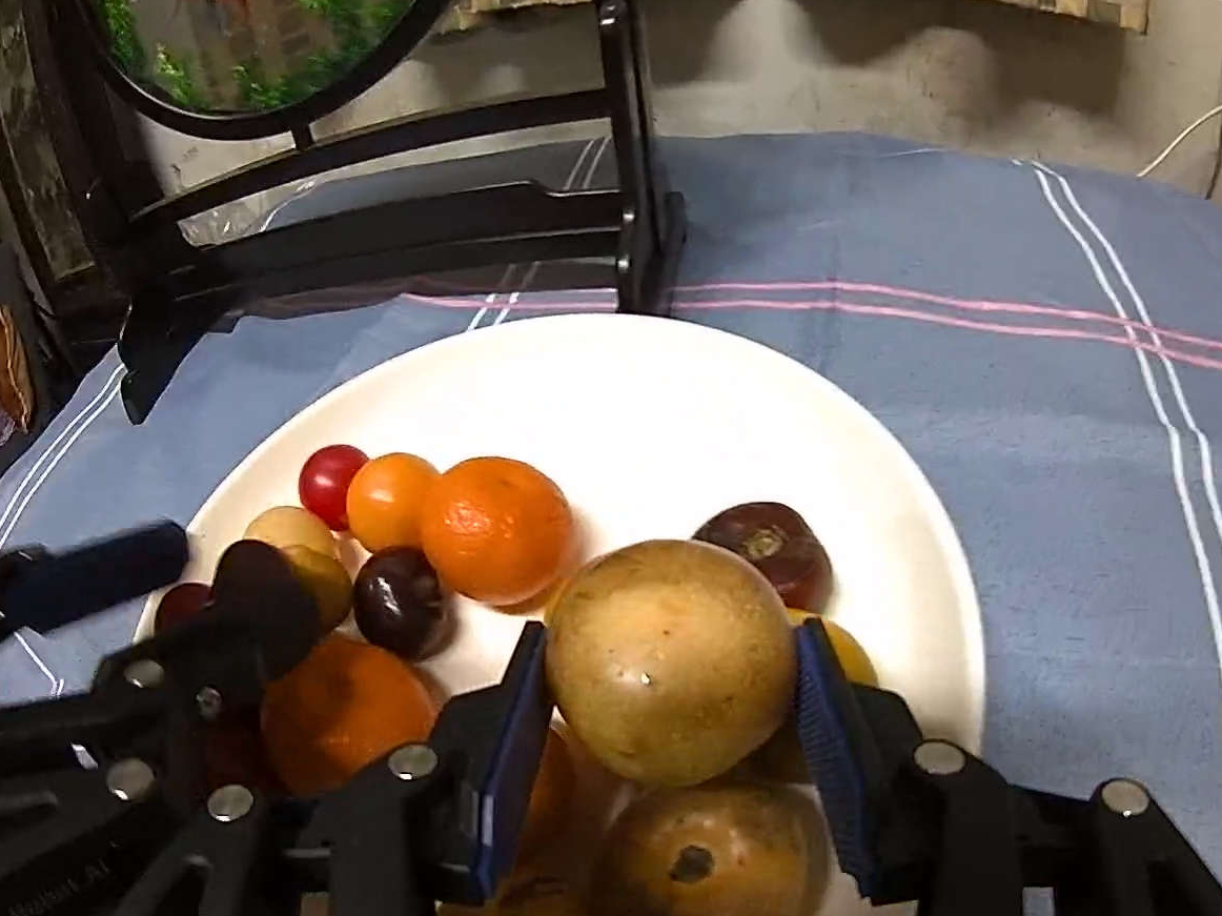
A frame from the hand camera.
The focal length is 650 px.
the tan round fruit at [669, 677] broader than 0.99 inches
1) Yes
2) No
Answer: 1
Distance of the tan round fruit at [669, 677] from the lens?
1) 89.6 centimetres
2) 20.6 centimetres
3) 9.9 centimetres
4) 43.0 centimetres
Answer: 3
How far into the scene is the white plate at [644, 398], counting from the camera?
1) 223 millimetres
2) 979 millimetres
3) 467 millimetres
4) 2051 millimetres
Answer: 1
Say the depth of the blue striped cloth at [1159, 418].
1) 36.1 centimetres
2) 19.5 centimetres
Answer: 2
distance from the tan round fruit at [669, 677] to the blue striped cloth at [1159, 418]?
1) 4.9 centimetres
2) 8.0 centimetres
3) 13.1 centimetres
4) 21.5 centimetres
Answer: 4
